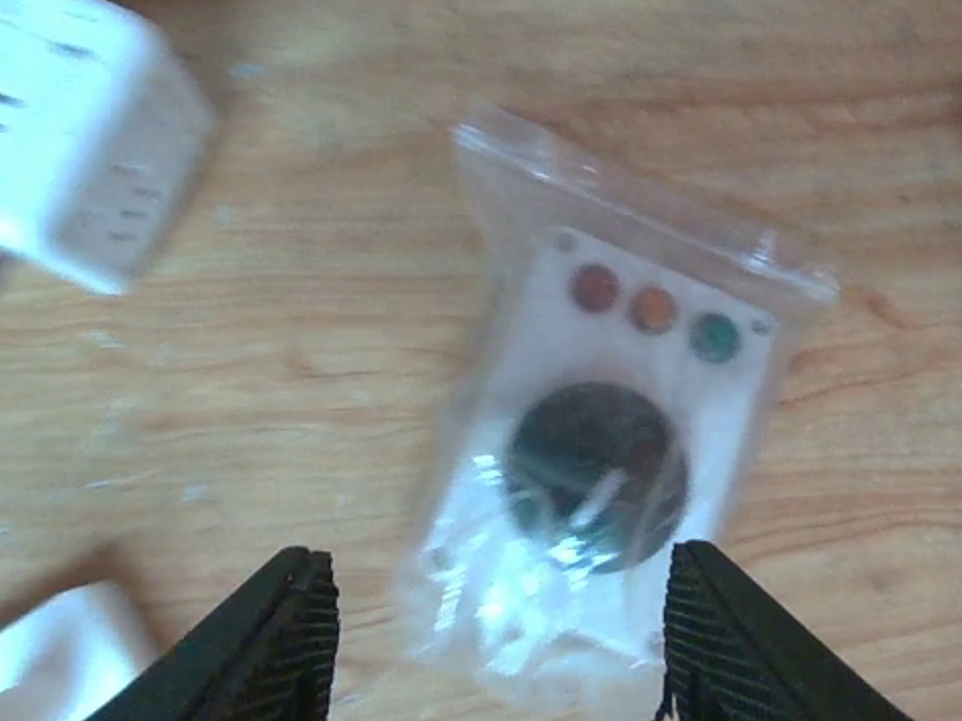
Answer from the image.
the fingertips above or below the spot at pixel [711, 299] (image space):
below
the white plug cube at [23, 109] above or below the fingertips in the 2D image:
above
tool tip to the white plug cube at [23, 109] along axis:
9.4 cm
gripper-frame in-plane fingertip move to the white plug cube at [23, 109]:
left by 10.2 cm; up by 3.5 cm
